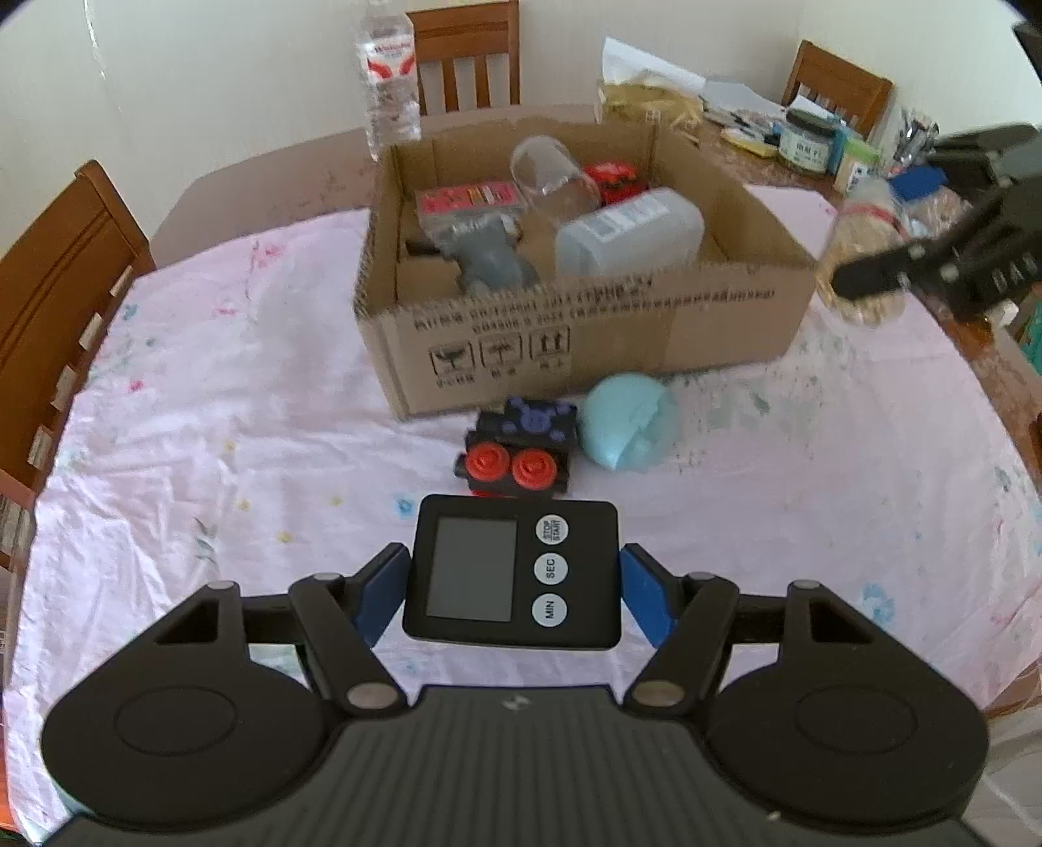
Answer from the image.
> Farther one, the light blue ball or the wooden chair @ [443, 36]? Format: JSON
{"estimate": "wooden chair"}
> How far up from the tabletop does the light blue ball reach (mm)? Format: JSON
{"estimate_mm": 21}
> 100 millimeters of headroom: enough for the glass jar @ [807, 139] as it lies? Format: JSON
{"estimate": true}
